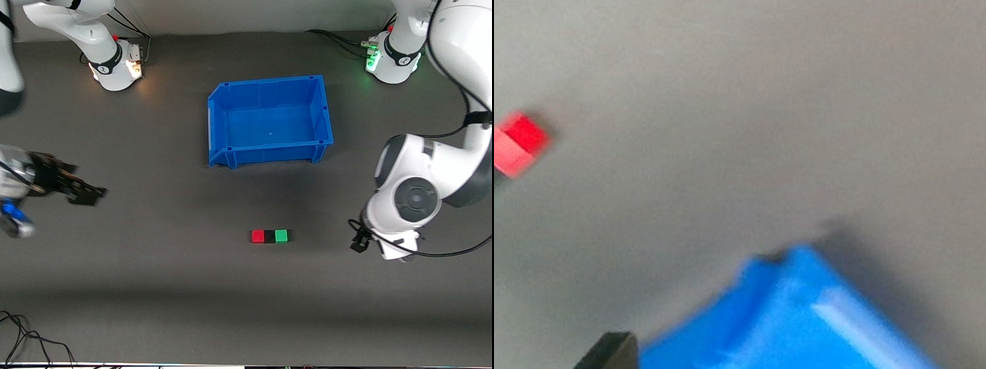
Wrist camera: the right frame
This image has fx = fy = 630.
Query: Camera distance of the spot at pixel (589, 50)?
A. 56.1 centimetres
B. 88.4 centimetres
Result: A
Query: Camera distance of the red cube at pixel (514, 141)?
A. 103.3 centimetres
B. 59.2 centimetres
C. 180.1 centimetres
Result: B
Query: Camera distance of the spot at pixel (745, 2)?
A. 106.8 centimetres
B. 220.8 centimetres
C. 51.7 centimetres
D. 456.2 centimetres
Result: C
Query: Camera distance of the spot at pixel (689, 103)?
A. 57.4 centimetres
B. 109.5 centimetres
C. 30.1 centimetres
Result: A
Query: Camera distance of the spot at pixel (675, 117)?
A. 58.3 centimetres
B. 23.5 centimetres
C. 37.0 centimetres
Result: A
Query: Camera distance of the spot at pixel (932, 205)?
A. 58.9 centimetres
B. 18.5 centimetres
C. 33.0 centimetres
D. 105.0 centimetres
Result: A
